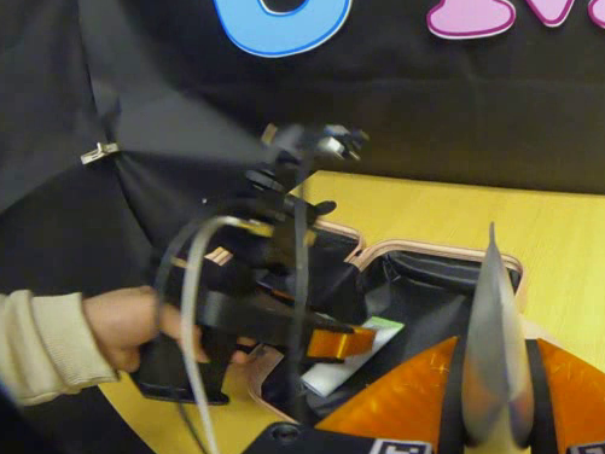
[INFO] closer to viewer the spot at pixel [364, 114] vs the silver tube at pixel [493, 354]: The silver tube at pixel [493, 354].
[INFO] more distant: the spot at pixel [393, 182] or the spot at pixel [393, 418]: The spot at pixel [393, 182].
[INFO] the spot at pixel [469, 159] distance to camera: 0.60 m.
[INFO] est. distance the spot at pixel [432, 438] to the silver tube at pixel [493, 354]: 0.03 m.
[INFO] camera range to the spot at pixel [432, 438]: 0.08 m.
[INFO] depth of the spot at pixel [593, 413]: 0.07 m.
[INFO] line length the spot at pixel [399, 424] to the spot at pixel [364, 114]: 0.63 m.
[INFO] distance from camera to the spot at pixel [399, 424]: 0.09 m.
